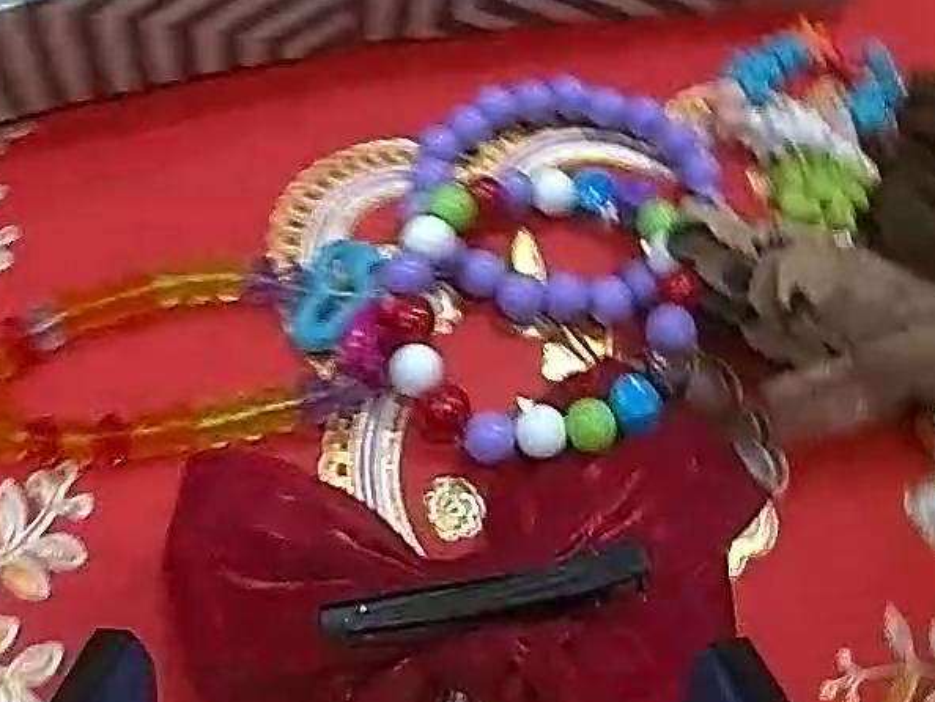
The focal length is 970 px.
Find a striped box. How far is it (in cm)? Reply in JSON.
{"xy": [162, 25], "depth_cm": 19.2}
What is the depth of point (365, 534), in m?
0.165
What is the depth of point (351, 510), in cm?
16.8
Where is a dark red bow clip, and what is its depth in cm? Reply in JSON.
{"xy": [320, 694], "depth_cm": 15.0}
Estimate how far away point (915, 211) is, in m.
0.190
